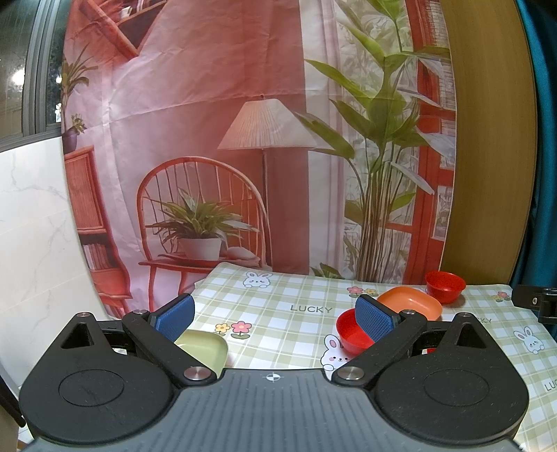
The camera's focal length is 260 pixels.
1. What distance is the spot at pixel (444, 126) from the camera at?
47.0 centimeters.
2. the camera and the spot at pixel (338, 42) less than 80 centimeters apart?
Yes
3. Estimate how far from the lens the spot at pixel (372, 157) is.
Looks like 55.8 centimeters.
4. Tell which is farther away: the spot at pixel (352, 93) or the spot at pixel (404, 239).
I'd go with the spot at pixel (404, 239).
5. From where the camera stands, is the spot at pixel (348, 324) or the spot at pixel (110, 65) closer?
the spot at pixel (348, 324)
